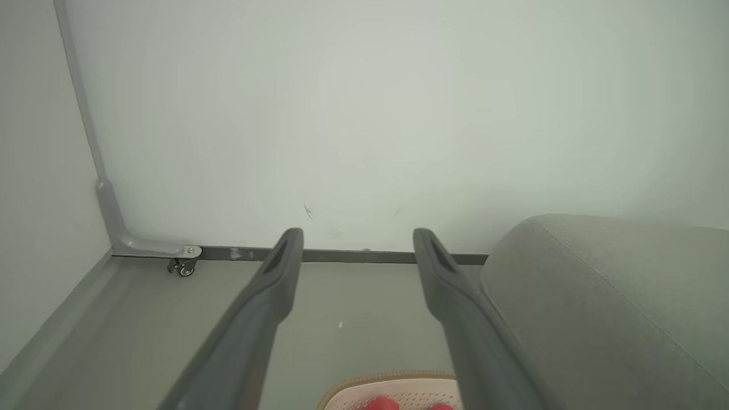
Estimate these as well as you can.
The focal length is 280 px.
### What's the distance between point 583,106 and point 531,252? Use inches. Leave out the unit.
18.2

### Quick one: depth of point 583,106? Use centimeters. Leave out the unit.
73.1

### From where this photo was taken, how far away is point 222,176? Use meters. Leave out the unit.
0.667

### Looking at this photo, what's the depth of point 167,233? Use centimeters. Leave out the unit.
70.9

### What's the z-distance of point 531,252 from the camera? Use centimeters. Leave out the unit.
58.3

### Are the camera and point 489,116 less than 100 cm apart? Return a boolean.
True

